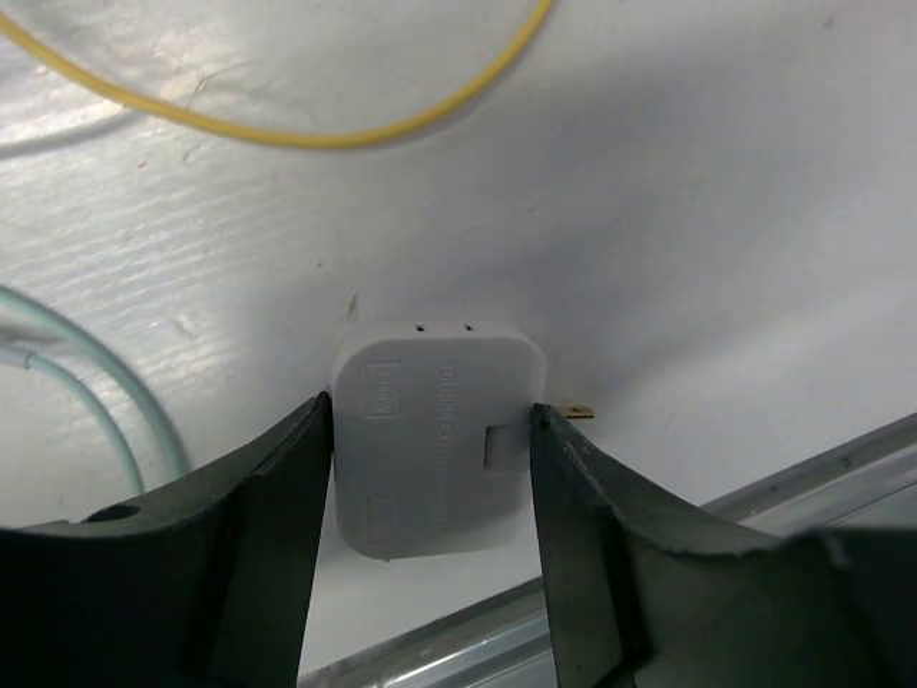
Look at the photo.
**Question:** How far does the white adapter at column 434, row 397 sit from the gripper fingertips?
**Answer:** 13 mm.

